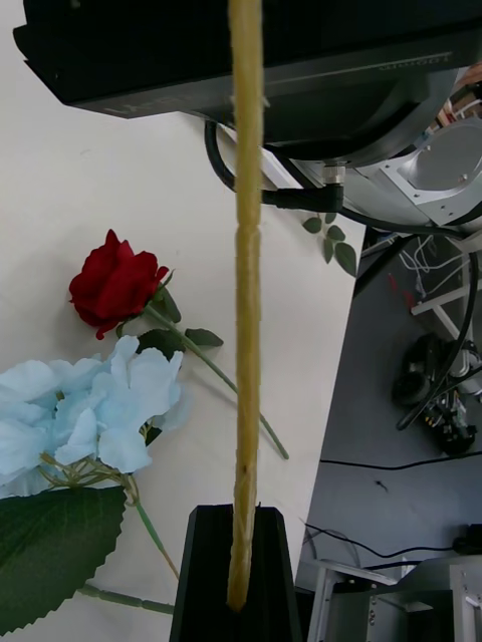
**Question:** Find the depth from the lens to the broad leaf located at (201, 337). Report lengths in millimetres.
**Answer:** Roughly 432 millimeters

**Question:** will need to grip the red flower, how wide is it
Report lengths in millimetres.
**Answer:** Roughly 62 millimeters

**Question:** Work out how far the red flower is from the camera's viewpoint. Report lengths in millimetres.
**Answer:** Roughly 316 millimeters

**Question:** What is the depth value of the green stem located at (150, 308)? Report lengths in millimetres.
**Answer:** Roughly 376 millimeters

